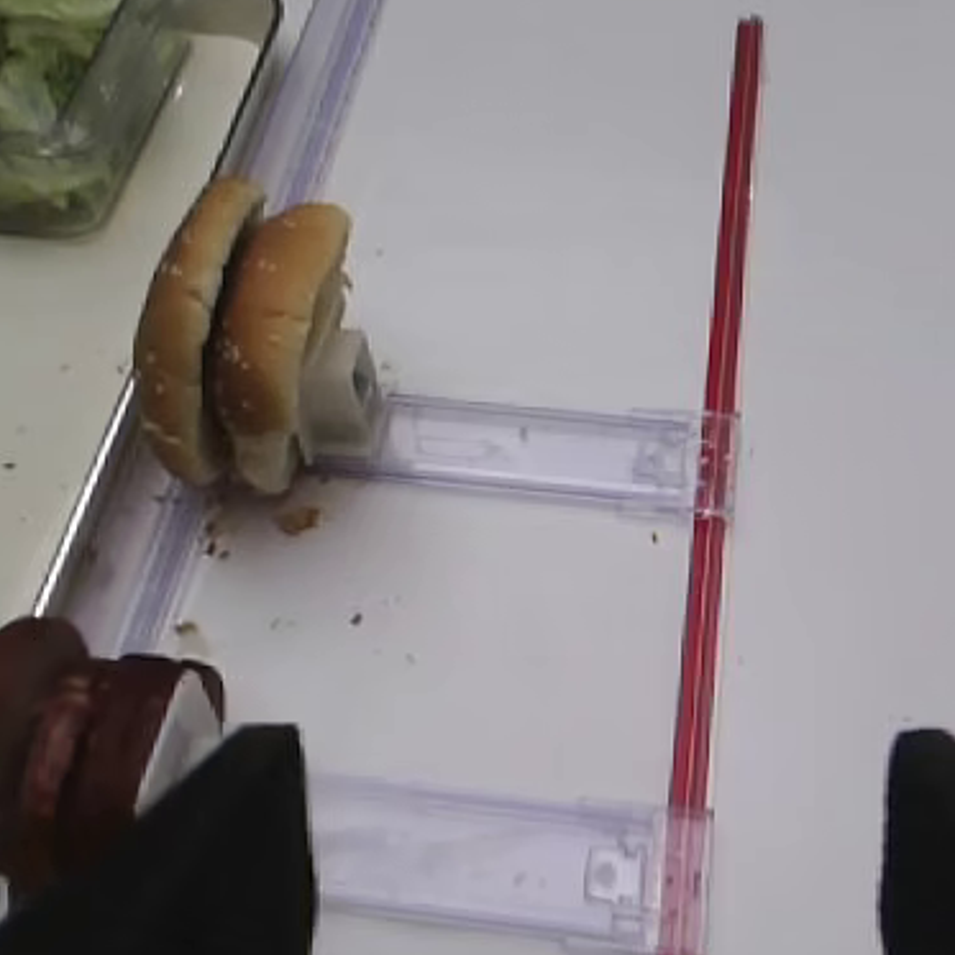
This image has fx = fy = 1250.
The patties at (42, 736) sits 21.7 cm from the gripper's fingertips.
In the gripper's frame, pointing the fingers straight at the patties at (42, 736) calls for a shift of 12.8 cm to the left and 8.8 cm down.
